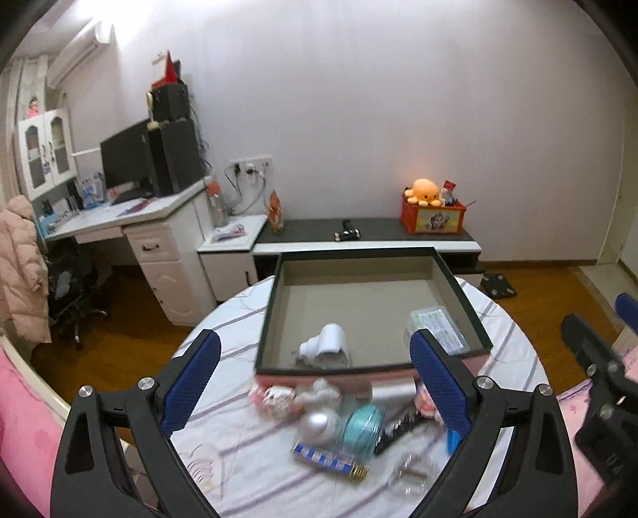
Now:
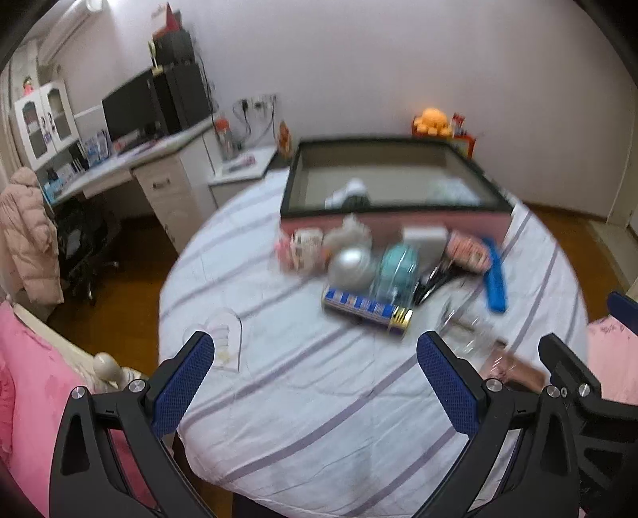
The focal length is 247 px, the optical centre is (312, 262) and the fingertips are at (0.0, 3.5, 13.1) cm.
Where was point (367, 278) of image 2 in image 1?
[332, 439]
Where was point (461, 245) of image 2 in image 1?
[427, 403]
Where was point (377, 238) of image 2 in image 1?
[349, 388]
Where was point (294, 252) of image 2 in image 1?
[268, 405]
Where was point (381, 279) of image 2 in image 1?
[343, 442]
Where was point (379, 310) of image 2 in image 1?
[340, 467]
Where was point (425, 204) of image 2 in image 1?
[396, 364]
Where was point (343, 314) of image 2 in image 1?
[309, 464]
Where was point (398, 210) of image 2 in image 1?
[369, 371]
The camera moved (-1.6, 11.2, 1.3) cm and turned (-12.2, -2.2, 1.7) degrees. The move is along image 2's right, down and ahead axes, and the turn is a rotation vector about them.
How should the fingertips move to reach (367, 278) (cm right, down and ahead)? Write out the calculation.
In image 1: (332, 439)
Lens distortion: too large to triangulate
Depth by eye ≈ 21.0 cm
Right of the camera = (x - centre x) * depth / focal length = (367 - 312) * 21.0 / 247 = 4.7 cm
Down from the camera = (y - centre y) * depth / focal length = (278 - 262) * 21.0 / 247 = 1.4 cm
From the fingertips = (right, down, depth) - fingertips = (4.7, 1.4, 21.0) - (0.0, 3.5, 13.1) = (4.7, -2.1, 7.9) cm
Between the fingers? no
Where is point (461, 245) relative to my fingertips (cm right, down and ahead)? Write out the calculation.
In image 1: (427, 403)
Lens distortion: too large to triangulate
Depth by eye ≈ 21.4 cm
Right of the camera ≈ 14.9 cm
Down from the camera ≈ -1.8 cm
From the fingertips = (right, down, depth) - fingertips = (14.9, -1.8, 21.4) - (0.0, 3.5, 13.1) = (14.9, -5.3, 8.3) cm
Between the fingers? no
